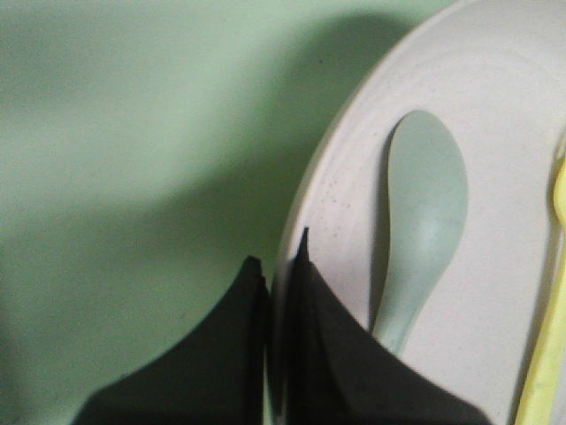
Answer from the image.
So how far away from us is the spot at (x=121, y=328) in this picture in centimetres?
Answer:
14.7 cm or so.
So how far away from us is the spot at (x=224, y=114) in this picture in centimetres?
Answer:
17.4 cm or so.
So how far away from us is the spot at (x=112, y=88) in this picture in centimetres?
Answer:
15.2 cm or so.
